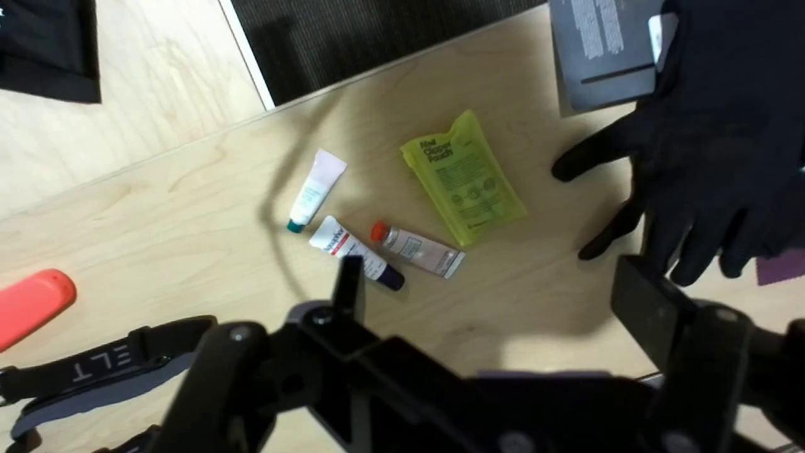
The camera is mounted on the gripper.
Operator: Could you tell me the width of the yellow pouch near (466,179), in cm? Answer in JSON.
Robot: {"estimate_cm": 6}
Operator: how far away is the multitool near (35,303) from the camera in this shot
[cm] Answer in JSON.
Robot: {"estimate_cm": 39}
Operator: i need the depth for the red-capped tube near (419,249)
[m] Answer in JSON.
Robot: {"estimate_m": 0.38}
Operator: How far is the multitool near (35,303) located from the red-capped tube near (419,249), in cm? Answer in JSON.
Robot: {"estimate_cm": 32}
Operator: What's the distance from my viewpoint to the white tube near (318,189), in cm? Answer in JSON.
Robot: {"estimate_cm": 36}
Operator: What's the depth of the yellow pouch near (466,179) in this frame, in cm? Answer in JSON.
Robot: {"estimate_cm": 36}
